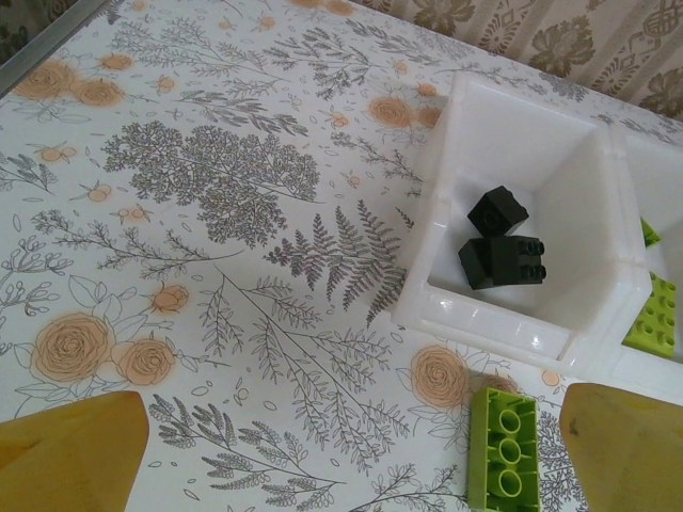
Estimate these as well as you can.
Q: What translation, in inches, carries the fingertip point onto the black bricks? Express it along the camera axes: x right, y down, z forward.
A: (4.0, -1.7, 7.1)
